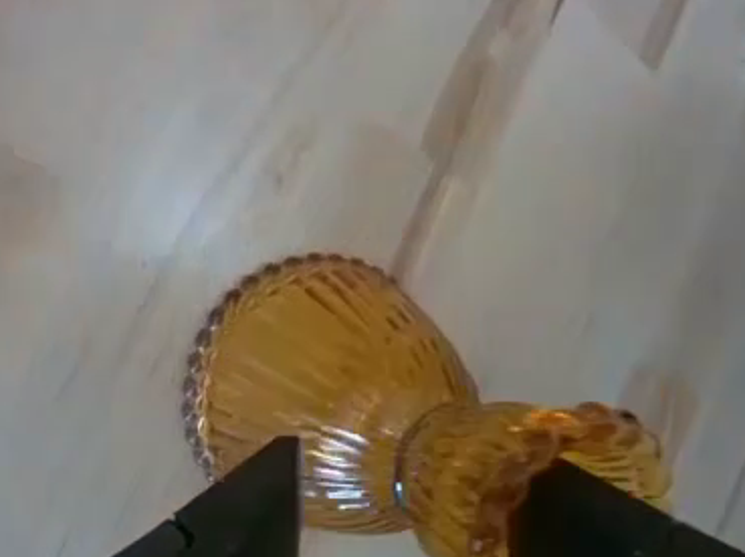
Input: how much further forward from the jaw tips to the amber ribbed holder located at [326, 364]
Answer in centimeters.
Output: ~3 centimeters
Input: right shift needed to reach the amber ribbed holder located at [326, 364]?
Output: no
